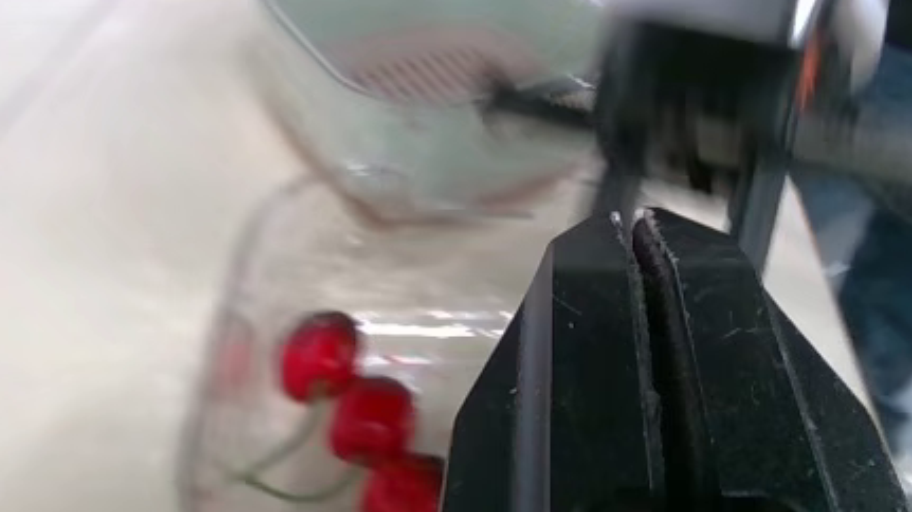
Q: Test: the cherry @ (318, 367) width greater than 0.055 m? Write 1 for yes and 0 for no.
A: 0
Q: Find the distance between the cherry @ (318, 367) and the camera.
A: Along the camera's viewing axis, the cherry @ (318, 367) is 0.28 m out.
